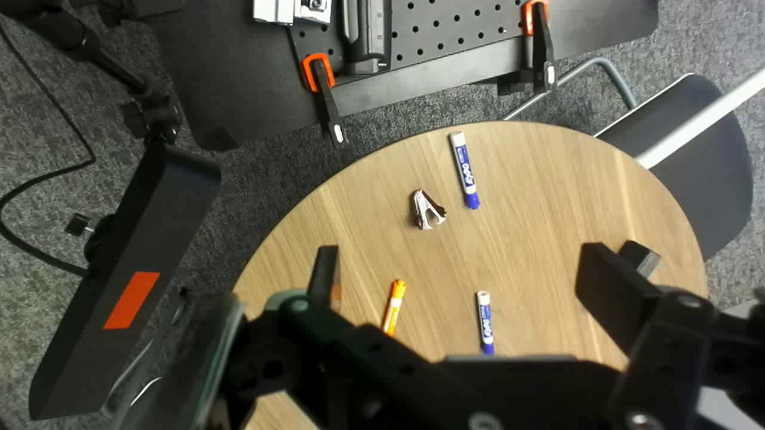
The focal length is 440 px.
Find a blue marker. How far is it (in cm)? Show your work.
Position in the image: (458, 136)
Edges: (455, 133), (474, 209)
Apparent span = √((474 - 455)² + (209 - 133)²) = 78 px
Real span ≈ 11.8 cm
Depth = focal length × real span / apparent span = 440 × 11.8 / 78 = 66.6 cm
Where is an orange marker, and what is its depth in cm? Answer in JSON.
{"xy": [399, 285], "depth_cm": 68.2}
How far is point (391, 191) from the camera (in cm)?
64.4
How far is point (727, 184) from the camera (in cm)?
115.4
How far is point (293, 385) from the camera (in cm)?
11.5
